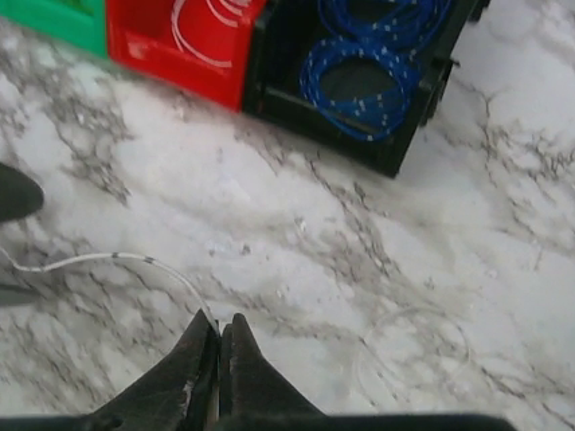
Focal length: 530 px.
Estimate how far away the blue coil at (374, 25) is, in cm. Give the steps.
Physical size ≈ 8.6 cm
Opposite edges: (317, 3), (425, 46)
Size in the image = √((425 - 317)² + (46 - 3)²) = 116 px
Distance = focal length · physical size / size in the image = 530 · 8.6 / 116 = 39.3 cm
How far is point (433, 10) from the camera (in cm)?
37.9
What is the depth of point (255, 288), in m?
0.381
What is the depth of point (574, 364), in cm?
32.8
